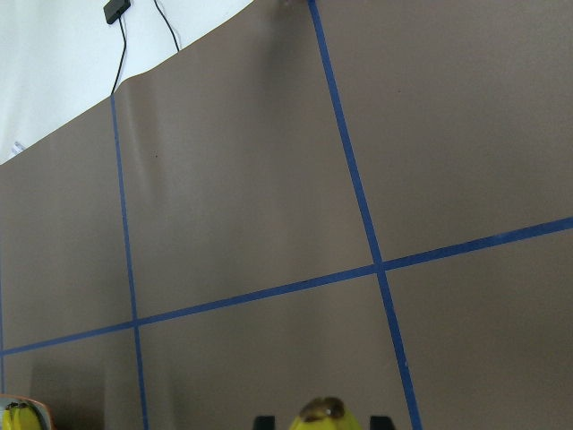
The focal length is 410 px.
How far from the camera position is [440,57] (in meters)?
0.448

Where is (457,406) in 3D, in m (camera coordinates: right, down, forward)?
(0.167, 0.188, 0.402)

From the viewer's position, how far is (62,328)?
0.739m

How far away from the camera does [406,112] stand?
18.12 inches

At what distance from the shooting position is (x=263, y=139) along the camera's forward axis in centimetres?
55.7

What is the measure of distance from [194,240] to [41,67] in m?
0.825

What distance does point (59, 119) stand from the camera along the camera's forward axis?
3.326 feet

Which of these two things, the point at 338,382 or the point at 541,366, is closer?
the point at 541,366

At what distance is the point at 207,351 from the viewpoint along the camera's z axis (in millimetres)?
566

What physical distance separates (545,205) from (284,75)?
0.345 m

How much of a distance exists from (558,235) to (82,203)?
0.720 metres

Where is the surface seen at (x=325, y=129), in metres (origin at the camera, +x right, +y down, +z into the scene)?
(0.048, -0.104, 0.511)

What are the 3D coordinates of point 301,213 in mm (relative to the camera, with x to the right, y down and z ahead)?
(18, 0, 515)

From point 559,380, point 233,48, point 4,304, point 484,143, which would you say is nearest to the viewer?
point 559,380

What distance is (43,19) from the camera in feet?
3.645

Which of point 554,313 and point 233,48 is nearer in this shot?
point 554,313

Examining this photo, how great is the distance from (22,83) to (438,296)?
1.212m

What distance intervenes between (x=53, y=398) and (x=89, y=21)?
840 millimetres

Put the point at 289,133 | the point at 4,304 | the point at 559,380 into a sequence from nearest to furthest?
the point at 559,380 < the point at 289,133 < the point at 4,304

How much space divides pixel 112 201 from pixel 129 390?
12.05 inches

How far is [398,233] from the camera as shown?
450mm

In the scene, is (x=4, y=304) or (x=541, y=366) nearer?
(x=541, y=366)

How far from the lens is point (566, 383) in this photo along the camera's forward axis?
1.183 feet
